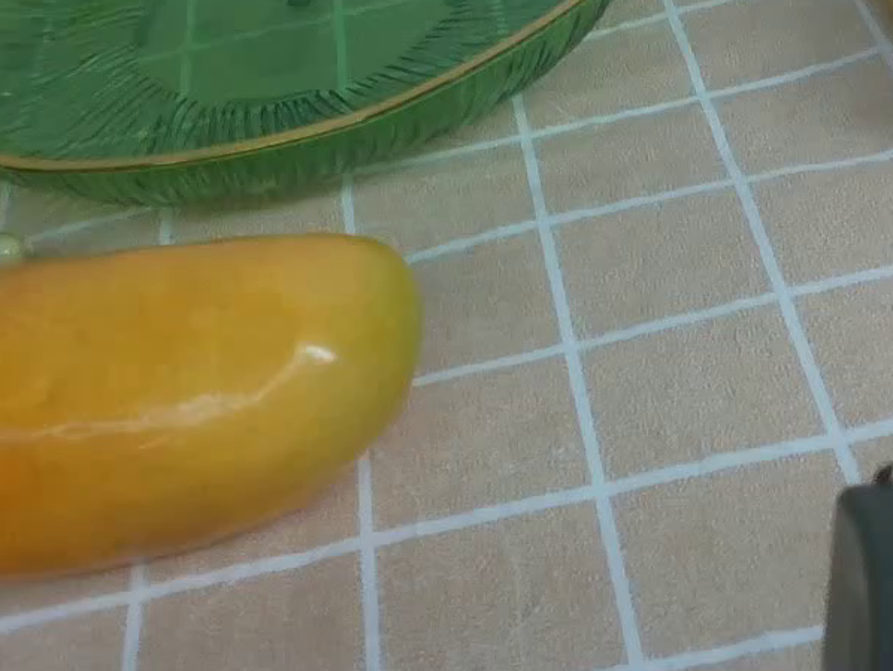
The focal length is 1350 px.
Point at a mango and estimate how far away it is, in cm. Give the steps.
Pixel: (114, 399)
Endpoints: (94, 256), (129, 559)
Apparent span = sqrt((129 - 94)^2 + (559 - 256)^2) = 305 px
Real span ≈ 6.0 cm
Depth = focal length * real span / apparent span = 1350 * 6.0 / 305 = 26.6 cm
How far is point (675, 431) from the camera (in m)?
0.281
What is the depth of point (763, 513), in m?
0.263
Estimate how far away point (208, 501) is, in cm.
25.6
